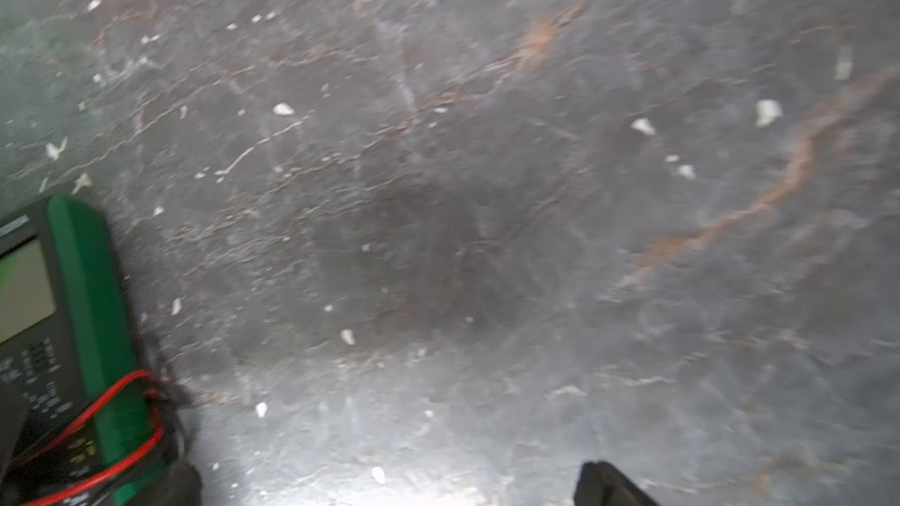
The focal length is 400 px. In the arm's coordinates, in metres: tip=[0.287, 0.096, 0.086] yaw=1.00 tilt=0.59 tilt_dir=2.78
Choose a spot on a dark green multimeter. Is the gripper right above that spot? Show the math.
Dark green multimeter: pixel (18, 303)
Spot straight below the gripper: (423, 400)
Offset right in the picture: about -0.171 m
Offset up in the picture: about 0.037 m
Picture right, in the arm's axes = (cos(yaw), sin(yaw)) = (cos(1.00), sin(1.00)) = (0.540, 0.841)
Picture up, in the arm's axes = (-sin(yaw), cos(yaw)) = (-0.841, 0.540)
Move = offset right * picture right + offset up * picture up = -0.171 * (0.540, 0.841) + 0.037 * (-0.841, 0.540) = (-0.123, -0.124) m
Goal = tip + move = (0.287, 0.096) + (-0.123, -0.124) = (0.164, -0.028) m
Distance to move = sqrt((-0.123)^2 + (-0.124)^2) = 0.175 m
Lined up (within 0.02 m)? 0.175 >= 0.02, so no
